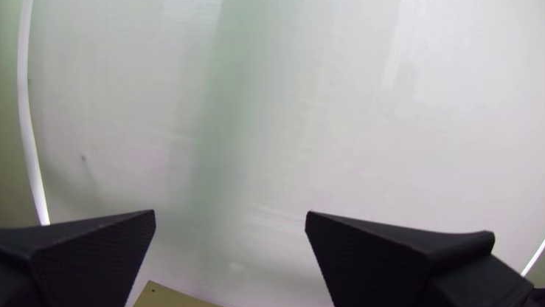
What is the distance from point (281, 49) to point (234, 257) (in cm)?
42.5

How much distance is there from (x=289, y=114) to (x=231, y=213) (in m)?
0.218

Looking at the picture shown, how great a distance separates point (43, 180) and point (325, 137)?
715 mm

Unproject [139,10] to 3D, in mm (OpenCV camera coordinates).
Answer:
(-213, -243, 333)

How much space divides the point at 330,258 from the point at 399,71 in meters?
0.373

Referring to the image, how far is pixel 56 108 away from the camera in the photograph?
401mm

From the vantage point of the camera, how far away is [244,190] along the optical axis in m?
0.454

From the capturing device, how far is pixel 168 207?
478 millimetres

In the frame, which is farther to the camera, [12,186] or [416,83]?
[12,186]

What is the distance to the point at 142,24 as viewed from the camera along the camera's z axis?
343mm

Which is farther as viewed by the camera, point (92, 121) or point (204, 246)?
point (204, 246)

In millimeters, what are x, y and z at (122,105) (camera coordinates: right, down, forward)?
(-270, -90, 398)

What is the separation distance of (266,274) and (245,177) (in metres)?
0.251

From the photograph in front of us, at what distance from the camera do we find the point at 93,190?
18.78 inches

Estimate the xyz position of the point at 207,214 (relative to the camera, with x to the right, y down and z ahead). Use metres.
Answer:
(-0.125, 0.120, 0.478)

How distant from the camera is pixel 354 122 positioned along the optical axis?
15.73 inches

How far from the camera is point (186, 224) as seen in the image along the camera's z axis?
491 millimetres

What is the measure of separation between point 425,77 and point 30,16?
0.820 meters

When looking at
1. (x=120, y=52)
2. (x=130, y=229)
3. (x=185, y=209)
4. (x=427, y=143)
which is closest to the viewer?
(x=130, y=229)

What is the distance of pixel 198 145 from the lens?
0.424 m

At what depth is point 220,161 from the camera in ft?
1.420

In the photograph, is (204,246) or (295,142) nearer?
(295,142)

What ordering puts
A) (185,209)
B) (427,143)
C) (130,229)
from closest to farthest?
1. (130,229)
2. (427,143)
3. (185,209)
